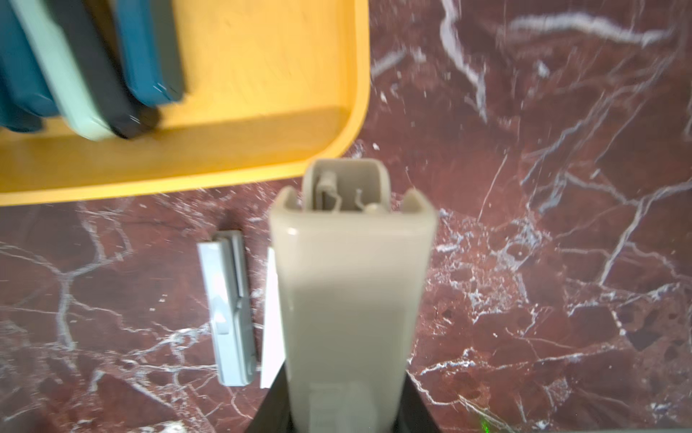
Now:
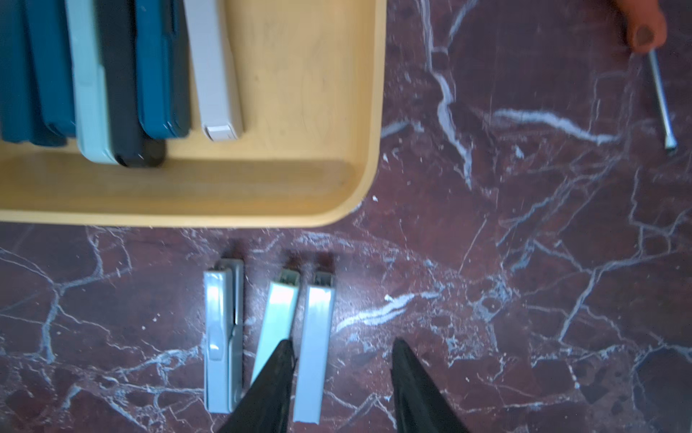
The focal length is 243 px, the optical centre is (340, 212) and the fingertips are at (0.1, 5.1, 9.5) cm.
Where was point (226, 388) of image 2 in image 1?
[238, 361]
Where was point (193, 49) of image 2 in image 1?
out of view
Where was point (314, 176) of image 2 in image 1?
[305, 128]
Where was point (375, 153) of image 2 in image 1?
[365, 90]
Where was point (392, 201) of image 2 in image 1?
[396, 147]
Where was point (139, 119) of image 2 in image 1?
[125, 83]
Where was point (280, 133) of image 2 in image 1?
[262, 84]
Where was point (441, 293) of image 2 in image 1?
[459, 245]
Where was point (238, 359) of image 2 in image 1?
[249, 332]
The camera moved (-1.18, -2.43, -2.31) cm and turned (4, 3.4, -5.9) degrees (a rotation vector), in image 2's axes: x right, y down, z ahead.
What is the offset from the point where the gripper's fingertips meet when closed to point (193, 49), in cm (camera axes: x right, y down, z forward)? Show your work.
Same point in image 1: out of view, so can't triangulate
Depth: about 20.3 cm
Right of the camera: about -12.3 cm
Down from the camera: about -12.7 cm
Offset = (right, down, depth) - fingertips = (-12.3, -12.7, 20.3) - (0.1, 5.1, 9.5) = (-12.4, -17.8, 10.8) cm
Between the fingers? no
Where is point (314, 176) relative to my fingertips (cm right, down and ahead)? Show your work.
Same point in image 1: (305, 128)
Lens distortion: small, but non-square pixels can throw off triangulation
Depth: about 24.7 cm
Right of the camera: about -2.6 cm
Down from the camera: about -3.4 cm
Offset = (right, down, depth) - fingertips = (-2.6, -3.4, 24.7) - (0.1, 5.1, 9.5) = (-2.7, -8.5, 15.2) cm
Between the fingers? no
